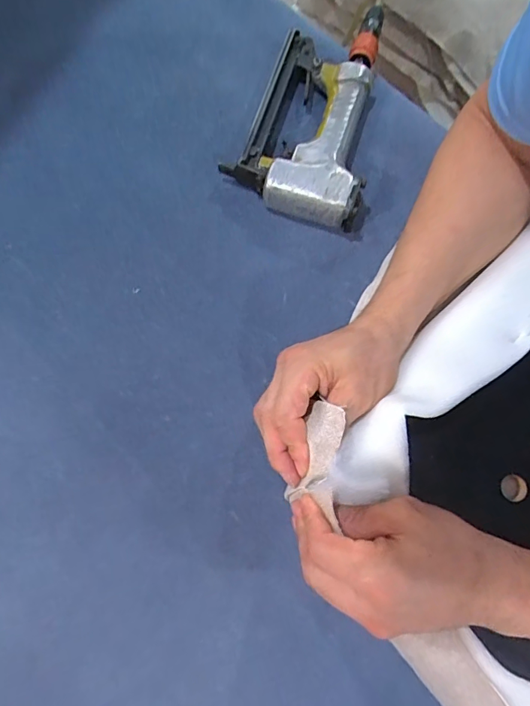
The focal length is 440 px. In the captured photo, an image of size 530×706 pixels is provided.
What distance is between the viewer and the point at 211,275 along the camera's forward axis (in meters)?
0.433

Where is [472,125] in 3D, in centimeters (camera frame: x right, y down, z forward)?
(18.2, -19.9, 38.1)

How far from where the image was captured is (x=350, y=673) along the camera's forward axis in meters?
0.366

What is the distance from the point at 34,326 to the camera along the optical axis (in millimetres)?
429

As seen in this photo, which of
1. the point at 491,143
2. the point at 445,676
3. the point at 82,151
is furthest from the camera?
the point at 82,151

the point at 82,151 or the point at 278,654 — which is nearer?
the point at 278,654

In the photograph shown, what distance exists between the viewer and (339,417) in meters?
0.324

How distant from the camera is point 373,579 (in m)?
0.255

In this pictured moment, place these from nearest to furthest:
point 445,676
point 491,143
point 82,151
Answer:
point 445,676 < point 491,143 < point 82,151

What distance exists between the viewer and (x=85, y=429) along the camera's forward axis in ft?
1.314

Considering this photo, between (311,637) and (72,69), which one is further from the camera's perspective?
(72,69)

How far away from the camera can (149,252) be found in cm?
43.9

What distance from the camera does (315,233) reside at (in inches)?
17.25

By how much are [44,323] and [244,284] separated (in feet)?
0.647

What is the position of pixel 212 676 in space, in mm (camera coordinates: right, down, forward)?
(-43, 269, 369)

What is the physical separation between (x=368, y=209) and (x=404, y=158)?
7.2 cm

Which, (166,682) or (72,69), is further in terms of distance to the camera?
(72,69)

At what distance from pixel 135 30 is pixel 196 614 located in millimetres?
623

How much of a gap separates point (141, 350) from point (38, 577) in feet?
0.690

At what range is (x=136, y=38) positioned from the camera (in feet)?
1.671

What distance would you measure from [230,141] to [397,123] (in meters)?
0.181

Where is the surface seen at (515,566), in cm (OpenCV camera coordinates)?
(15.3, 13.0, 26.7)

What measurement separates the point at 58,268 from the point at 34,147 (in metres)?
0.131
